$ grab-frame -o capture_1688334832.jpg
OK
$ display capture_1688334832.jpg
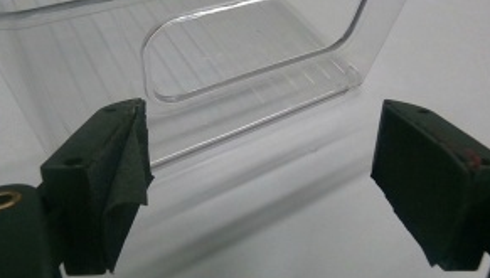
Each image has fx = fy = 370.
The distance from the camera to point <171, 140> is 161 millimeters.
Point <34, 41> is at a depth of 81 millimeters.
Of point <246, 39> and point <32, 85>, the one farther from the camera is point <246, 39>.
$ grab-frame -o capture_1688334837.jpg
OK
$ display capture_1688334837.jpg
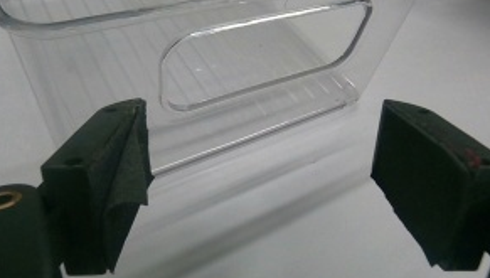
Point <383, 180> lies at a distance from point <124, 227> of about 73 millimeters.
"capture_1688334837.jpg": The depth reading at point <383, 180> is 106 millimeters.
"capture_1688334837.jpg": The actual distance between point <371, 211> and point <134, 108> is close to 115 millimeters.
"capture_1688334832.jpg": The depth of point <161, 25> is 95 millimeters.
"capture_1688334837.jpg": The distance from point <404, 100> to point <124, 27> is 177 millimeters.
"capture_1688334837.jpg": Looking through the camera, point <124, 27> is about 90 millimeters away.
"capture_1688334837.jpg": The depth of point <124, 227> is 89 millimeters.
